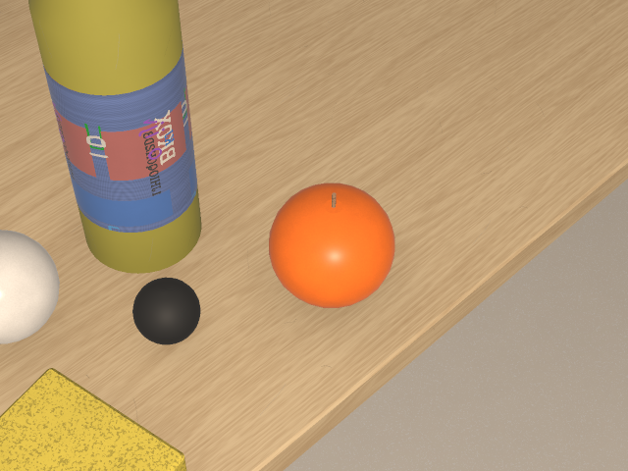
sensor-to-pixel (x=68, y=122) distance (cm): 54.7
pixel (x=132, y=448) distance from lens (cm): 52.8
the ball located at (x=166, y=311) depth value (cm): 57.3
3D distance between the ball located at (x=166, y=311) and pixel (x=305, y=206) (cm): 10.0
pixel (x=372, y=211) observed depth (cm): 58.6
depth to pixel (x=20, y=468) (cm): 52.0
